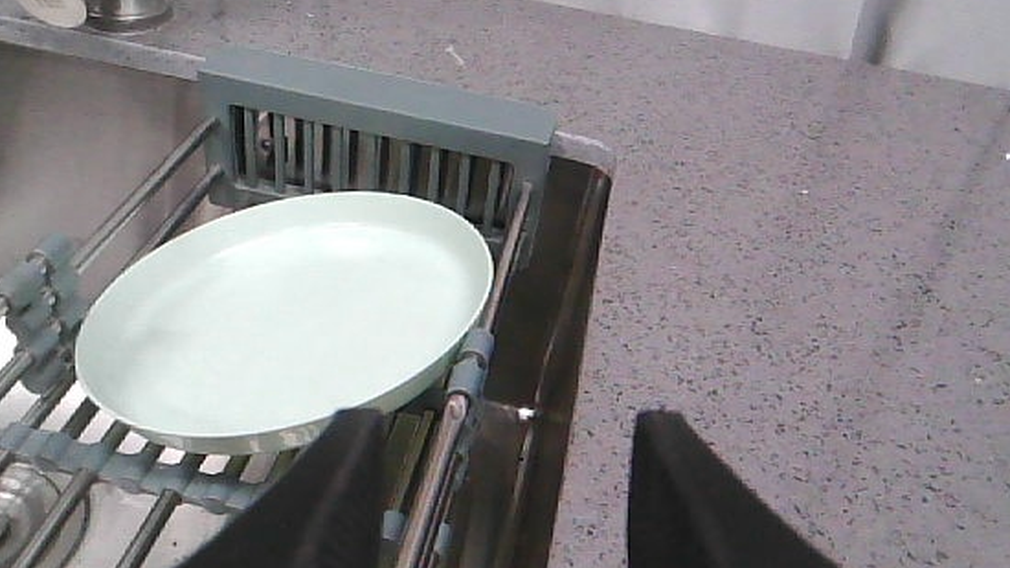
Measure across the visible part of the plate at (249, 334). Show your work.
Real size ≈ 17.7 cm
Edges: (89, 395), (484, 247)
Size in the image = √((484 - 89)² + (395 - 247)²) = 422 px
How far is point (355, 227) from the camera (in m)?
0.477
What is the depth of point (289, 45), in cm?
53.4
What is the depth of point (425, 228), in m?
0.461
